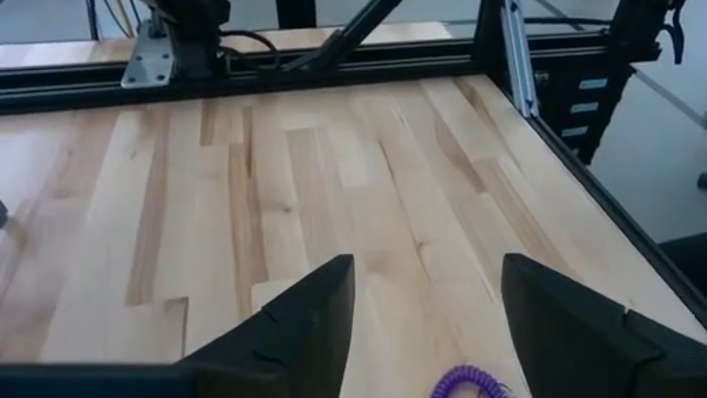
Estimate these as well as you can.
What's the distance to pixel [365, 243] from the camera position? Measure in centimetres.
37 cm
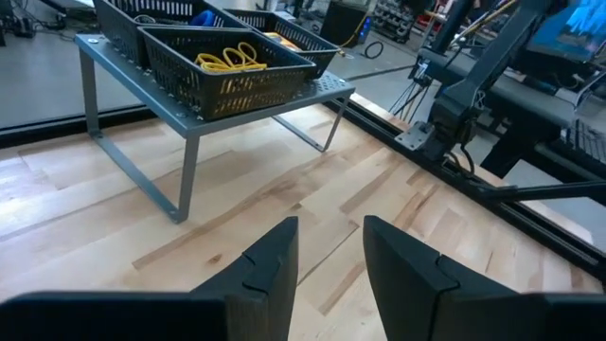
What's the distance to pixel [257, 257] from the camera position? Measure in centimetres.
7 cm
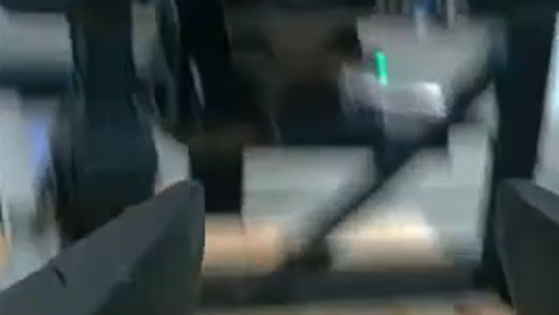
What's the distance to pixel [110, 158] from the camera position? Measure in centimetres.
50 cm
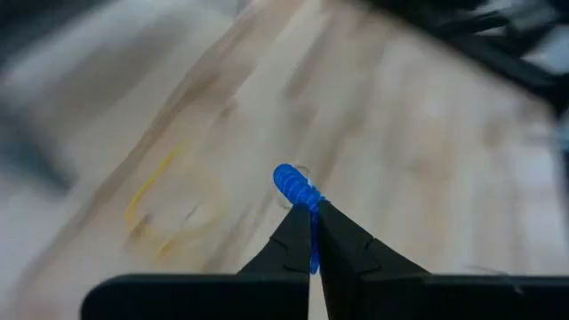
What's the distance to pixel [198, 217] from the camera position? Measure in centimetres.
25 cm
